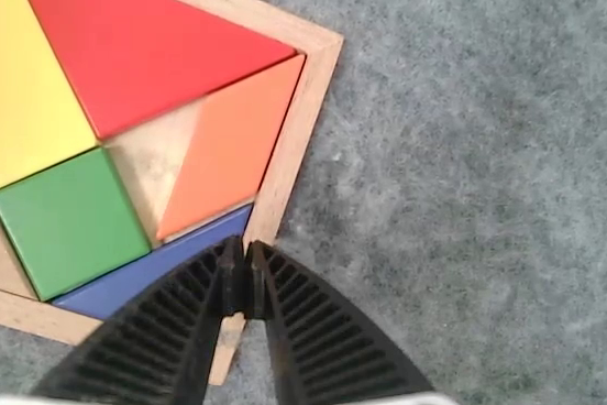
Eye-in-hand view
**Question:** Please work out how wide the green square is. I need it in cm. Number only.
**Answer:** 3.5

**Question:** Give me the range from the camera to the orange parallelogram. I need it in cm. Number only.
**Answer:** 15.9

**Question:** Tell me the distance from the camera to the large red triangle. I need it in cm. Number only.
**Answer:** 15.3

